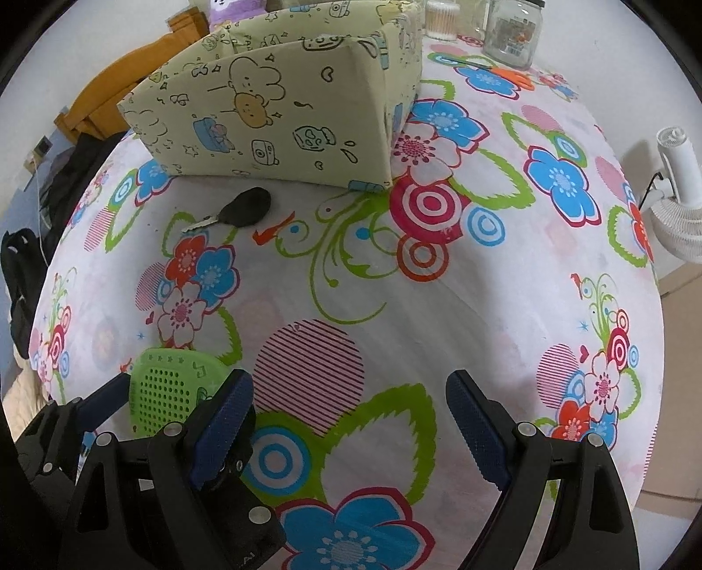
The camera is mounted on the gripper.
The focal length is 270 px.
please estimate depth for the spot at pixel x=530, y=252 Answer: 13.8 centimetres
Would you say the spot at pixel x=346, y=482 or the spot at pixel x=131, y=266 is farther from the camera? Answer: The spot at pixel x=131, y=266
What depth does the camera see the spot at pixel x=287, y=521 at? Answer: 10.6 centimetres
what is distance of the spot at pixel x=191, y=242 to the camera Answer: 16.6 centimetres
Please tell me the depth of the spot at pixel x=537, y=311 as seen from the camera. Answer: 12.7 centimetres
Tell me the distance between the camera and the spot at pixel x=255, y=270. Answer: 15.2 centimetres
